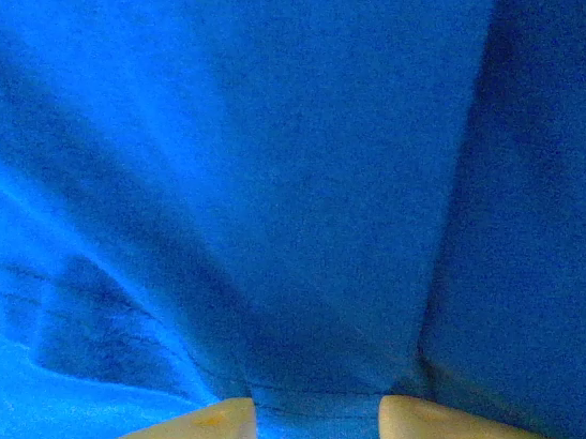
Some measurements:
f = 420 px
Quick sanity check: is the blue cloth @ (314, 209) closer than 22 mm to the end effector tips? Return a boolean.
false
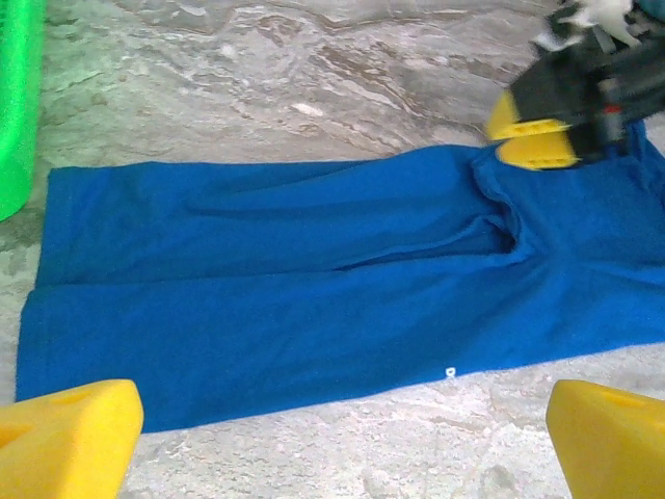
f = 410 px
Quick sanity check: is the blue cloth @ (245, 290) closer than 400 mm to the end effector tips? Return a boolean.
true
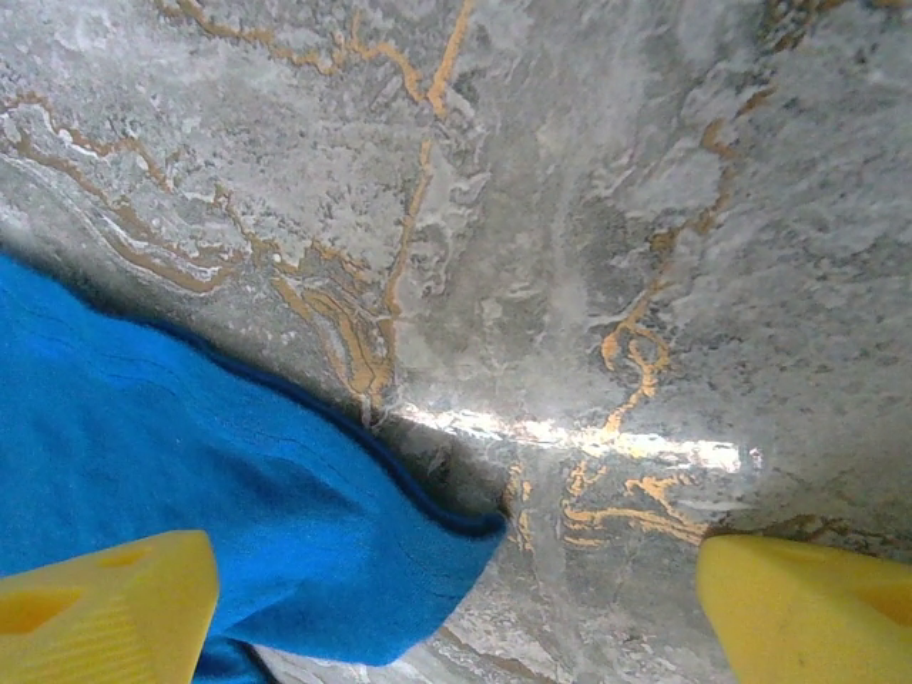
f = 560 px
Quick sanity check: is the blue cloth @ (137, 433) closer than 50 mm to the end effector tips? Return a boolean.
false
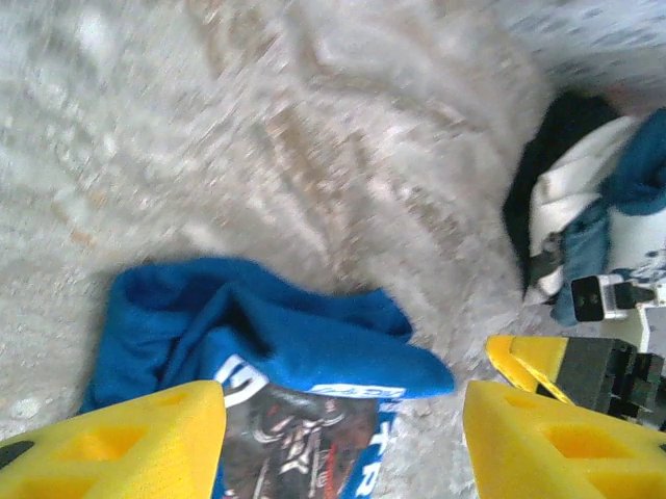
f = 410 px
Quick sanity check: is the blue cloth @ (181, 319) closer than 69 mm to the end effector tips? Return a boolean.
false
